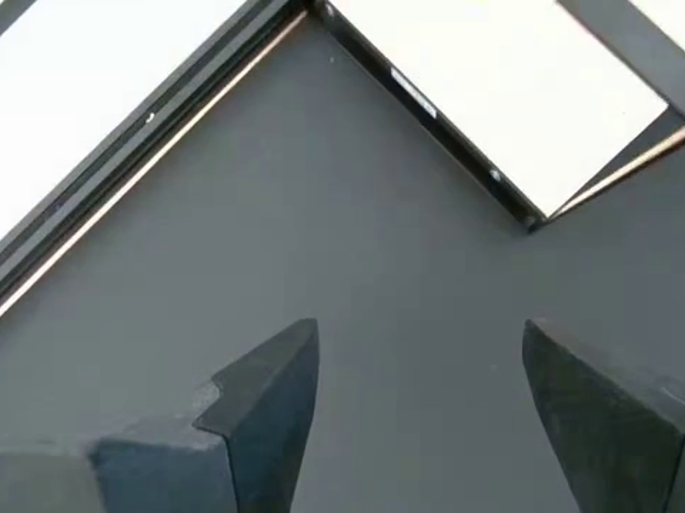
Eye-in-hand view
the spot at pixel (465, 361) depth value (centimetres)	26.8
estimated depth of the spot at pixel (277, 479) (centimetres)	7.8
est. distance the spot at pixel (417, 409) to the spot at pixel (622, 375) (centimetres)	21.1
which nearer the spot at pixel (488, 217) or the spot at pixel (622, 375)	spot at pixel (622, 375)
